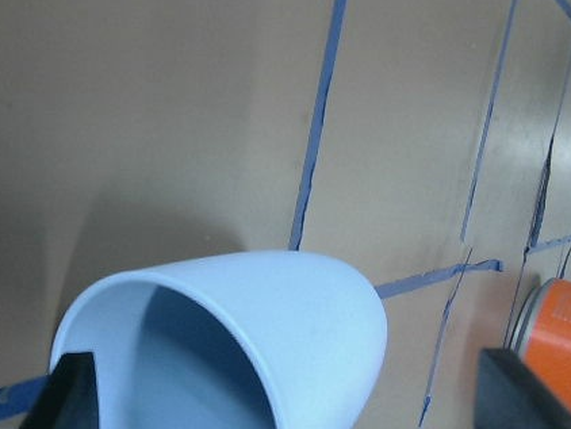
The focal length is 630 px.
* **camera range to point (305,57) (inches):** 10.2
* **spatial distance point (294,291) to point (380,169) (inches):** 7.0
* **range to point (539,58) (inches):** 21.9
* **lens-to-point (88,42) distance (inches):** 6.7
